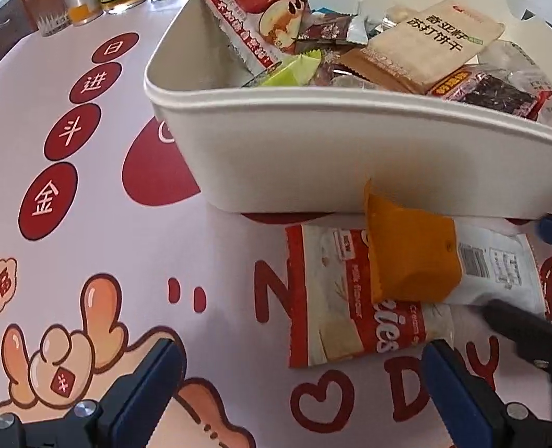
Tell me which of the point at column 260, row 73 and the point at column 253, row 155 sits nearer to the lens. The point at column 253, row 155
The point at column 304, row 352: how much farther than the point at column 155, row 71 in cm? About 2.8 cm
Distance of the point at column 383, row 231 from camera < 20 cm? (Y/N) Y
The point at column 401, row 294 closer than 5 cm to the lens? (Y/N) N
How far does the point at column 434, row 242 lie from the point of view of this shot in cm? About 12.1 cm
